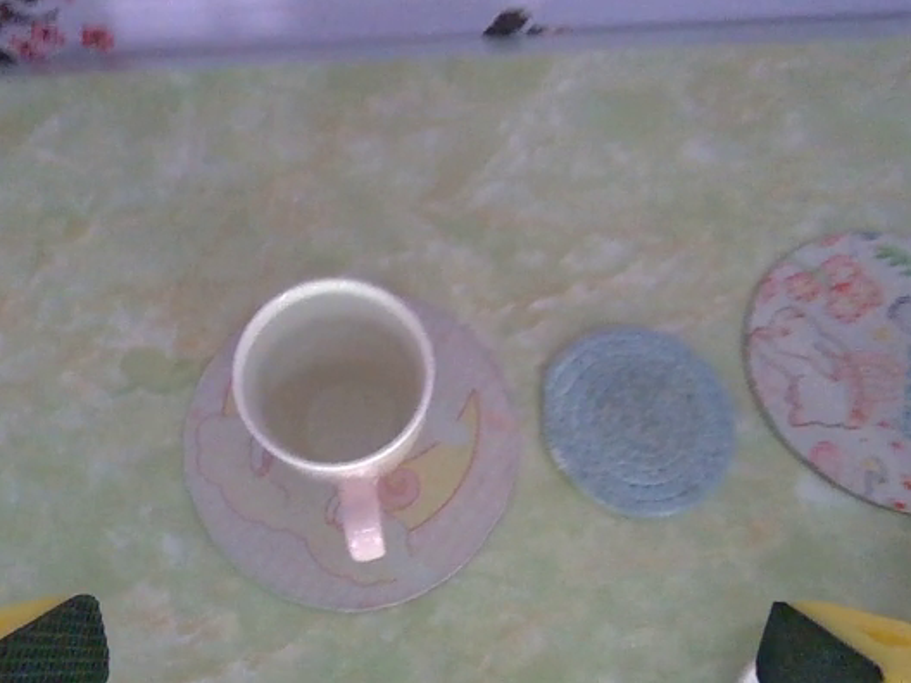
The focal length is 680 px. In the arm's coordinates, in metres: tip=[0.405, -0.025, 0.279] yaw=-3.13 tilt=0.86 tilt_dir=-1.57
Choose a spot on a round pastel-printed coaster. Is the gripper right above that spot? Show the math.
Round pastel-printed coaster: pixel (456, 492)
Spot straight below the gripper: (420, 616)
Offset right in the image: about 0.018 m
Offset up in the image: about 0.063 m
Image right, in the arm's axes = (cos(yaw), sin(yaw)) = (cos(-3.13), sin(-3.13)) = (-1.000, -0.012)
Image up, in the arm's axes = (-sin(yaw), cos(yaw)) = (0.012, -1.000)
Move = offset right * image right + offset up * image up = 0.018 * (-1.000, -0.012) + 0.063 * (0.012, -1.000) = (-0.017, -0.063) m
New position = tip + move = (0.405, -0.025) + (-0.017, -0.063) = (0.388, -0.088) m
Distance to move = sqrt((-0.017)^2 + (-0.063)^2) = 0.065 m
Lined up (within 0.02 m)? 0.065 >= 0.02, so no
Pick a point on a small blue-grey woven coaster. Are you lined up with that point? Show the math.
Small blue-grey woven coaster: pixel (637, 421)
Spot straight below the gripper: (420, 616)
Offset right in the image: about 0.117 m
Offset up in the image: about 0.103 m
Image right, in the arm's axes = (cos(yaw), sin(yaw)) = (cos(-3.13), sin(-3.13)) = (-1.000, -0.012)
Image up, in the arm's axes = (-sin(yaw), cos(yaw)) = (0.012, -1.000)
Move = offset right * image right + offset up * image up = 0.117 * (-1.000, -0.012) + 0.103 * (0.012, -1.000) = (-0.116, -0.104) m
New position = tip + move = (0.405, -0.025) + (-0.116, -0.104) = (0.289, -0.129) m
Distance to move = sqrt((-0.116)^2 + (-0.104)^2) = 0.156 m
Lined up (within 0.02 m)? 0.156 >= 0.02, so no
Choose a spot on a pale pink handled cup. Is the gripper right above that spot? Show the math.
Pale pink handled cup: pixel (333, 380)
Spot straight below the gripper: (420, 616)
Offset right in the image: about -0.051 m
Offset up in the image: about 0.124 m
Image right, in the arm's axes = (cos(yaw), sin(yaw)) = (cos(-3.13), sin(-3.13)) = (-1.000, -0.012)
Image up, in the arm's axes = (-sin(yaw), cos(yaw)) = (0.012, -1.000)
Move = offset right * image right + offset up * image up = -0.051 * (-1.000, -0.012) + 0.124 * (0.012, -1.000) = (0.052, -0.123) m
New position = tip + move = (0.405, -0.025) + (0.052, -0.123) = (0.457, -0.148) m
Distance to move = sqrt(0.052^2 + (-0.123)^2) = 0.134 m
Lined up (within 0.02 m)? 0.134 >= 0.02, so no
